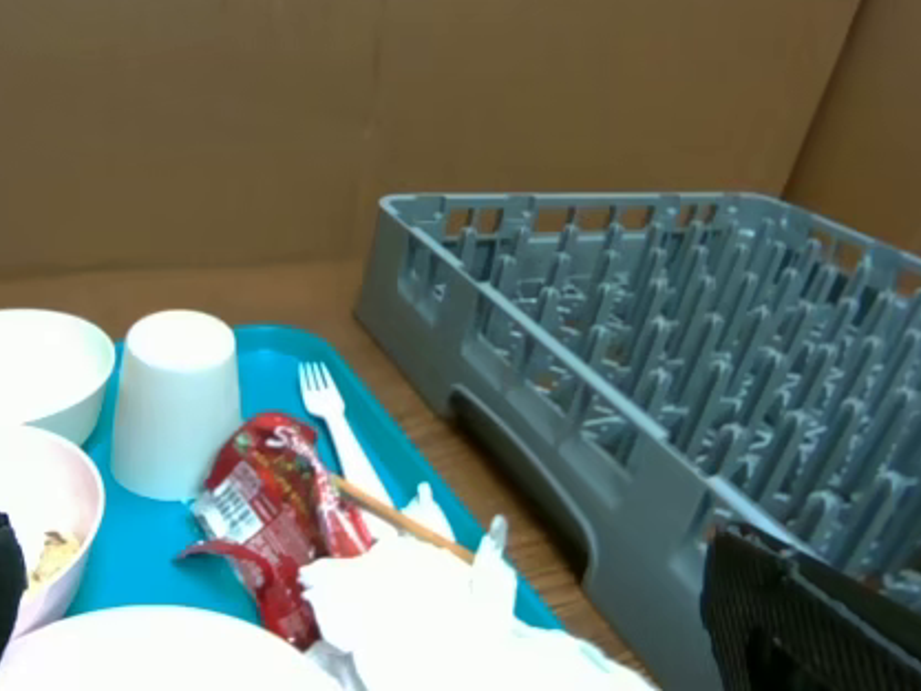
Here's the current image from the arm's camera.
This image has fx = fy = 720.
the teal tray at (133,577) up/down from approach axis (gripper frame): 0.197 m down
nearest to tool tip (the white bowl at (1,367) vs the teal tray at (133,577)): the teal tray
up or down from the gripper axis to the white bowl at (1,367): down
